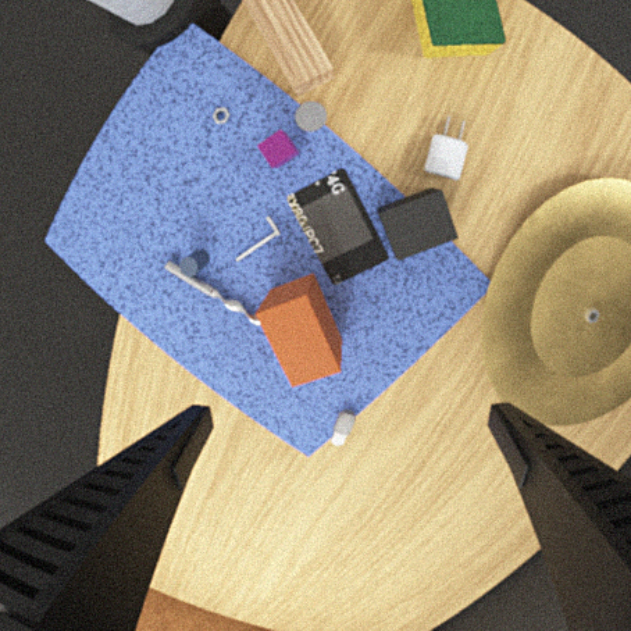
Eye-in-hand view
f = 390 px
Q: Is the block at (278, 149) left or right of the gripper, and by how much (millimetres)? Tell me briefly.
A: Estimate: 52 millimetres left.
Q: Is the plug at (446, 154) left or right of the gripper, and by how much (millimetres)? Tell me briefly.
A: Estimate: 75 millimetres right.
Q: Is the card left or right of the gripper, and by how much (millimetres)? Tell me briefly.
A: Estimate: 9 millimetres left.
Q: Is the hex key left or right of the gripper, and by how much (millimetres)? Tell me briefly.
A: Estimate: 72 millimetres left.
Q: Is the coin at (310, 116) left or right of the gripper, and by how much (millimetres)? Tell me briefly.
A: Estimate: 31 millimetres left.
